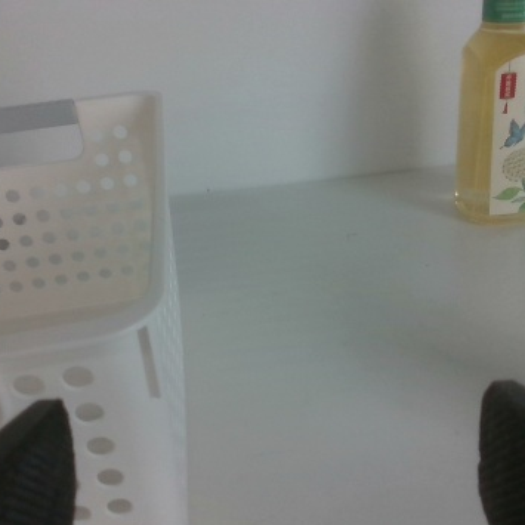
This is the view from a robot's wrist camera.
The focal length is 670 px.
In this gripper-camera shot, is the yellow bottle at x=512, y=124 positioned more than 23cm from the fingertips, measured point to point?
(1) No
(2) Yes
(2) Yes
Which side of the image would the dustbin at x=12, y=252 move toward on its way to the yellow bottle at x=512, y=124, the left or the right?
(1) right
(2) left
(1) right
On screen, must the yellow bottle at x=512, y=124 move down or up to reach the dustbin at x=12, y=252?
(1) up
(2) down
(2) down
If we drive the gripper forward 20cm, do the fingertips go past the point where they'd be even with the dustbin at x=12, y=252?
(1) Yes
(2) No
(2) No
